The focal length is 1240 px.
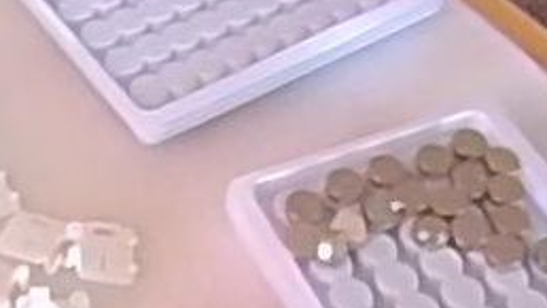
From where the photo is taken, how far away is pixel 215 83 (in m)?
0.408

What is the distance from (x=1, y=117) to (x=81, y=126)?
0.087ft

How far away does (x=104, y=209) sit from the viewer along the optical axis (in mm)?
381

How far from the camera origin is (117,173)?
1.282ft

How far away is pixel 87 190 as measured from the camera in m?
0.385

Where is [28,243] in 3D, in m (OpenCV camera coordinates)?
(-0.073, 0.027, 0.365)

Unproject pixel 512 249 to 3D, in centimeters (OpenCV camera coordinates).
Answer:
(7.0, 2.8, 37.0)

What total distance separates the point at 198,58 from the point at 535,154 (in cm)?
11.4

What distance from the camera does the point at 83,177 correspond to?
38.9 centimetres

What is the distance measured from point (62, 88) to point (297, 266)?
0.353 ft

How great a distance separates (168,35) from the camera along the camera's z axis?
1.386ft

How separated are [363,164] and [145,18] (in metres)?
0.099

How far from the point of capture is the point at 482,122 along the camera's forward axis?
399 millimetres

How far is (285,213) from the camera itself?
36.7cm

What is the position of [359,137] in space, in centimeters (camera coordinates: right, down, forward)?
(2.8, -0.6, 40.5)

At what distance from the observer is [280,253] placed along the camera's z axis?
357 millimetres
